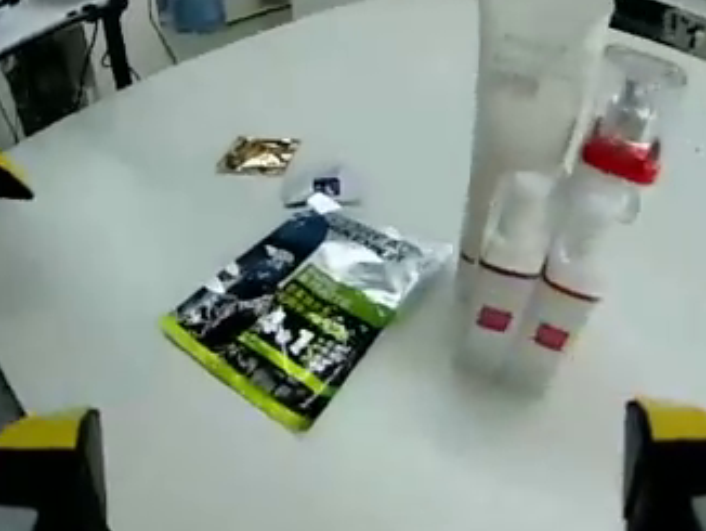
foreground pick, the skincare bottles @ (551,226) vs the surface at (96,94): skincare bottles @ (551,226)
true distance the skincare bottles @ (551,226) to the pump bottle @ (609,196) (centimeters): 2.7
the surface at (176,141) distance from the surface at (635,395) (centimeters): 45.0
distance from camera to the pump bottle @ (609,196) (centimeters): 15.6
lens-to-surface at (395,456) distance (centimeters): 20.4
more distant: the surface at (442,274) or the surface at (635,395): surface at (442,274)
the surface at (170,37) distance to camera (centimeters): 309.5
